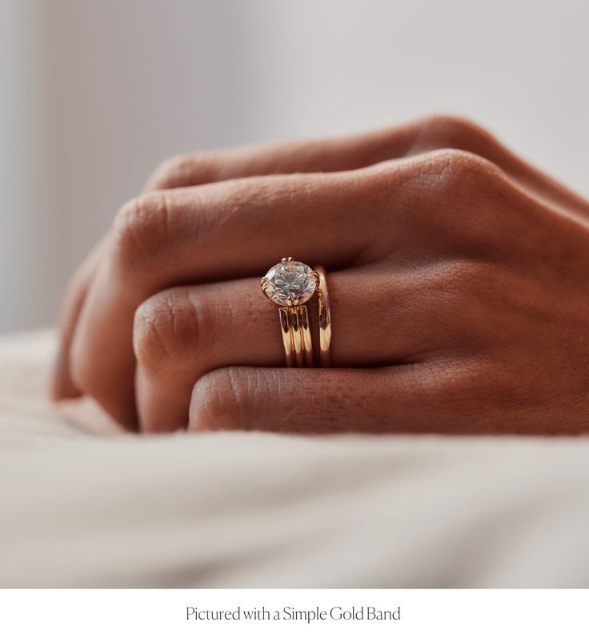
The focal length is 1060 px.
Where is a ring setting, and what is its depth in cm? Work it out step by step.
Location: (295, 310)
Edges: (288, 257), (311, 366)
Apparent size = √((311 - 288)² + (366 - 257)²) = 111 px
Real size ≈ 1.8 cm
Depth = focal length · real size / apparent size = 1060 · 1.8 / 111 = 17.2 cm
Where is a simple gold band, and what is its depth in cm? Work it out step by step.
Location: (324, 318)
Edges: (322, 266), (326, 367)
Apparent size = √((326 - 322)² + (367 - 266)²) = 101 px
Real size ≈ 1.7 cm
Depth = focal length · real size / apparent size = 1060 · 1.7 / 101 = 17.8 cm
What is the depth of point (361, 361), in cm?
17.9
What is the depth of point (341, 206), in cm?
18.3
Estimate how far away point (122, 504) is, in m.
0.126
